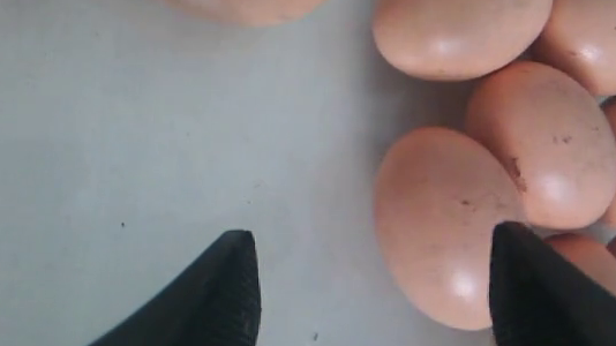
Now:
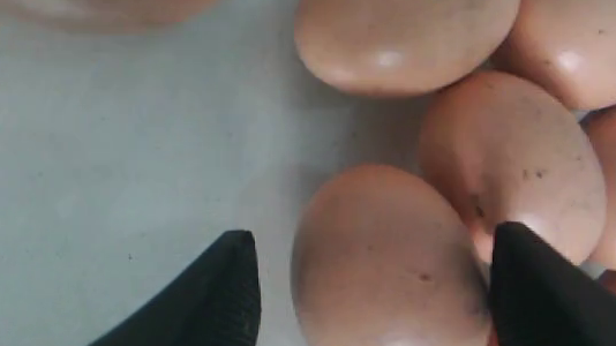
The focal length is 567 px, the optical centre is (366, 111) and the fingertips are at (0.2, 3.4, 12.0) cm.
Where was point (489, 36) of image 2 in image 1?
[530, 30]
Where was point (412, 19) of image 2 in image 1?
[470, 15]
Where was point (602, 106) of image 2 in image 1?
out of view
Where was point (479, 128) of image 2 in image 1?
[517, 104]
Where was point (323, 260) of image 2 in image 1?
[395, 196]
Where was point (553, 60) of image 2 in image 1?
[577, 52]
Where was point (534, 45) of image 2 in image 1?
[562, 39]
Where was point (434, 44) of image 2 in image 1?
[487, 35]
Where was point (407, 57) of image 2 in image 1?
[465, 46]
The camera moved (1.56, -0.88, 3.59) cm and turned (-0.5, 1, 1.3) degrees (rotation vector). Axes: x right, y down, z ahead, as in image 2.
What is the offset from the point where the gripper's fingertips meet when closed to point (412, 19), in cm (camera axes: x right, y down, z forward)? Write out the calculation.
In image 1: (470, 15)
Lens distortion: small
With the camera's turn undone = (470, 15) rotated by (0.5, -1, -1.3) degrees = (458, 8)
Shift in x = 458 - 412 = 46 px
Pixels from centre = 458 - 366 = 92 px
Depth = (focal length * move right - pixels from centre * move ahead) / shift = (567 * 1.56 - 92 * 3.59) / 46 = (884.52 - 330.28) / 46 = 554.24 / 46 = 12.0 cm
Right of the camera = (x - centre x) * depth / focal length = (412 - 366) * 12.0 / 567 = 1.0 cm
Down from the camera = (y - centre y) * depth / focal length = (19 - 111) * 12.0 / 567 = -1.9 cm
Offset = (right, down, depth) - fingertips = (1.0, -1.9, 12.0) - (0.2, 3.4, 12.0) = (0.8, -5.3, 0.0) cm
Is that point where the fingertips would close? no
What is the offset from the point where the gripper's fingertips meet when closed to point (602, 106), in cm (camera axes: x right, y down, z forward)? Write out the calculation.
In image 1: out of view, so can't triangulate
Depth by eye: about 15.9 cm
Right of the camera = (x - centre x) * depth / focal length = (602 - 366) * 15.9 / 567 = 6.6 cm
Down from the camera = (y - centre y) * depth / focal length = (106 - 111) * 15.9 / 567 = -0.1 cm
Offset = (right, down, depth) - fingertips = (6.6, -0.1, 15.9) - (0.2, 3.4, 12.0) = (6.4, -3.5, 3.9) cm
Is that point where the fingertips would close? no
